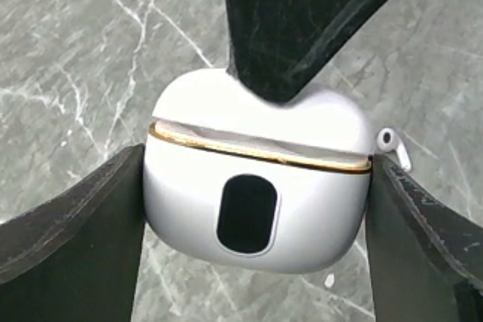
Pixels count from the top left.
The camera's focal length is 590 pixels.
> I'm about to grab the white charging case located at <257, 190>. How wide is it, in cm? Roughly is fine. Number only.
5
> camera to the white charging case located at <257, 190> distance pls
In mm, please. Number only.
128
